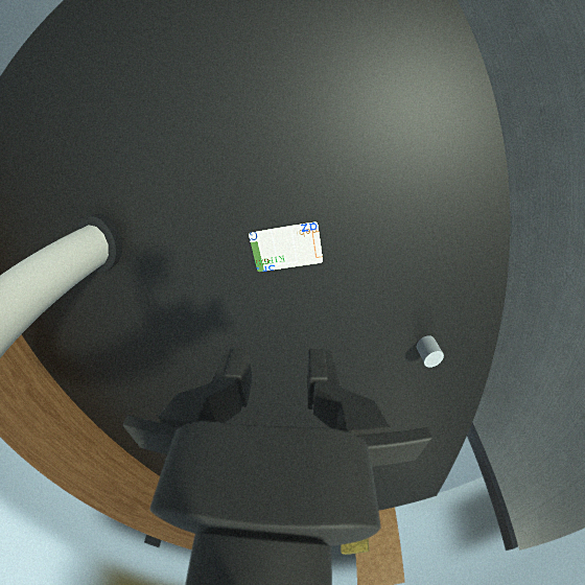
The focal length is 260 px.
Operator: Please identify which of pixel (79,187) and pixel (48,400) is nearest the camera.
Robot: Pixel (79,187)
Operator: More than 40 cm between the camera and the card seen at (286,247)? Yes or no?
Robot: No
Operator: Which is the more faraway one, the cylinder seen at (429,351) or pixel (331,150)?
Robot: The cylinder seen at (429,351)
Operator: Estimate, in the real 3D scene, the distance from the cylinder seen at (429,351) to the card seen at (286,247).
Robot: Approximately 26.5 cm
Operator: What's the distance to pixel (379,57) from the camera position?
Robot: Approximately 19.9 cm
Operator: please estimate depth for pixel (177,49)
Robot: Approximately 19.5 cm
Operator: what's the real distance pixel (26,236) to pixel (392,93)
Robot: Approximately 66.1 cm
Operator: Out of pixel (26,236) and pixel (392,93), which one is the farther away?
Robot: Pixel (26,236)
